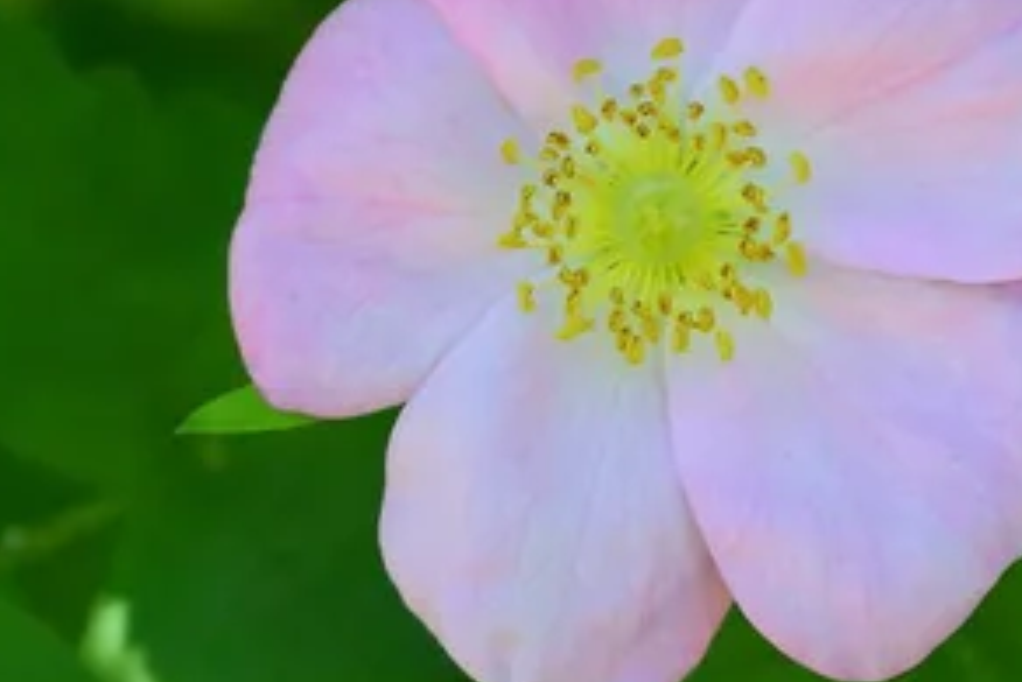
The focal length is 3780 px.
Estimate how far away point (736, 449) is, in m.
0.176
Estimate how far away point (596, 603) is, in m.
0.173
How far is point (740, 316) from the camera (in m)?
0.182
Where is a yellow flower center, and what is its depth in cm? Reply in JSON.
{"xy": [656, 215], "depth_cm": 17.9}
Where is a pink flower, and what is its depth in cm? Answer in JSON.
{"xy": [701, 222], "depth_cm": 18.1}
